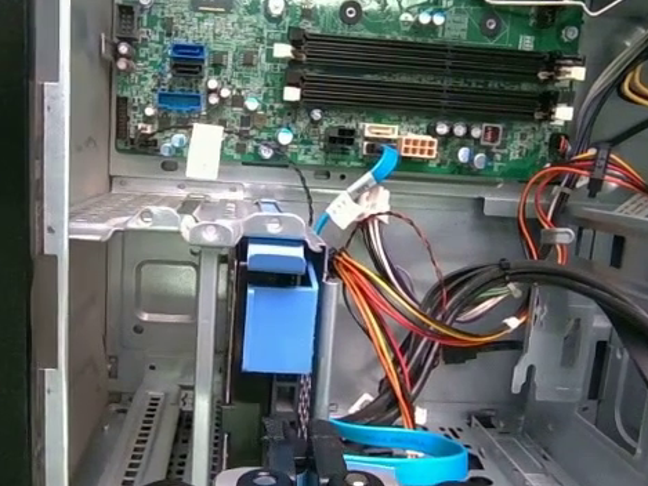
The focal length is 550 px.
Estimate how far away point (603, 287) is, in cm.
23.6
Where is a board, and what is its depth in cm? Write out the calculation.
Position in the image: (231, 20)
Edges: (137, 19), (577, 44)
Span in pixels = sqrt((577 - 137)^2 + (44 - 19)^2) = 441 px
Actual span ≈ 23.2 cm
Depth = focal length * actual span / span in pixels = 550 * 23.2 / 441 = 28.9 cm
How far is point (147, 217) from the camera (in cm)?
15.3
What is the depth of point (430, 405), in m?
0.33
